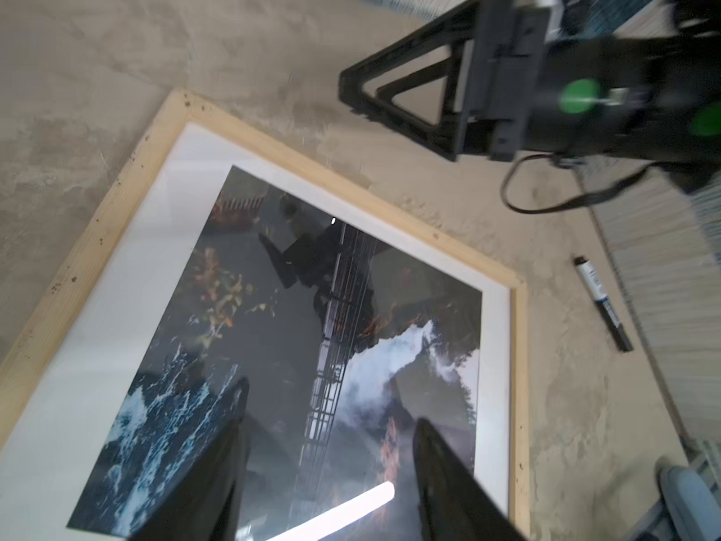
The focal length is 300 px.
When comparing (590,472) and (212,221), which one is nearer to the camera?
(212,221)

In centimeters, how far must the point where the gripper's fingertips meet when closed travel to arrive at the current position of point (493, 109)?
16.3

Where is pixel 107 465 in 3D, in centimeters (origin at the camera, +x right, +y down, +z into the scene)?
(-16.5, 11.8, 18.3)

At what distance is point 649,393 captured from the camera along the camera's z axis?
20.12 inches

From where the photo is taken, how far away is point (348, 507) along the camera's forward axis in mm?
251

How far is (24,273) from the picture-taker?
18.2cm

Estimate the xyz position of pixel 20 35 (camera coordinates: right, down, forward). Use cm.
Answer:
(-27.8, -18.0, 21.2)

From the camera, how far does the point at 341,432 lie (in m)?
0.26

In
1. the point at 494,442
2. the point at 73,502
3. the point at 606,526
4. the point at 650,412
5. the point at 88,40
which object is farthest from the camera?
the point at 650,412

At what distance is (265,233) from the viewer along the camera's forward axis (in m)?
0.27

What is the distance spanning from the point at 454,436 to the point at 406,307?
128mm

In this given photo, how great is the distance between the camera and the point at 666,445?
1.626 ft

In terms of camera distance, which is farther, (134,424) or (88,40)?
(88,40)

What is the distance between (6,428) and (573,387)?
1.830ft

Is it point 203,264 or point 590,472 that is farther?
point 590,472

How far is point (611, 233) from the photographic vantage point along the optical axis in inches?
23.70

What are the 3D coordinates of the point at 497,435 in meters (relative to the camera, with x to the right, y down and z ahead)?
(0.144, 0.165, 0.347)

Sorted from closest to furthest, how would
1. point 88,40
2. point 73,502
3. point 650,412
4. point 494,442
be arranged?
point 73,502 → point 88,40 → point 494,442 → point 650,412

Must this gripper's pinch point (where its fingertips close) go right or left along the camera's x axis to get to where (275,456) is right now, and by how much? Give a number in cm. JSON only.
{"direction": "left", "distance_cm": 5.6}

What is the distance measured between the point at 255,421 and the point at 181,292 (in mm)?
111

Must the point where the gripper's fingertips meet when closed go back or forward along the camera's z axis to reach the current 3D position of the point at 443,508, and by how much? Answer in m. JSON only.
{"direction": "back", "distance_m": 0.021}

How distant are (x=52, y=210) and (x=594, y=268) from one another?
0.69 meters

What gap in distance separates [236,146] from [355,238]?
5.70 inches

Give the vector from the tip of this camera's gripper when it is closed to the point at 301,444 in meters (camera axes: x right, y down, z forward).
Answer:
(-0.038, 0.082, 0.149)

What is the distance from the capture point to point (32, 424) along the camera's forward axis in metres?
0.17

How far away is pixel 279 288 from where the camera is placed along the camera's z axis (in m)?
0.27

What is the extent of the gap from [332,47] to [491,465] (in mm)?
486
